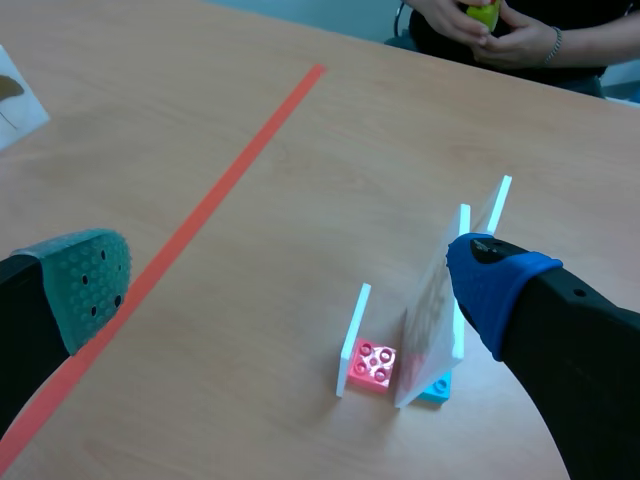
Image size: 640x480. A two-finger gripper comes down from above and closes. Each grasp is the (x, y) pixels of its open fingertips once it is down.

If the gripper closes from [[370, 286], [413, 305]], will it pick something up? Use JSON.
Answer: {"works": false, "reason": "slips"}

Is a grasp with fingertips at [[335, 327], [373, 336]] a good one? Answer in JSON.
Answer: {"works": true}

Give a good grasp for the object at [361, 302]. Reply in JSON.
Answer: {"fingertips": [[334, 329], [372, 340]]}

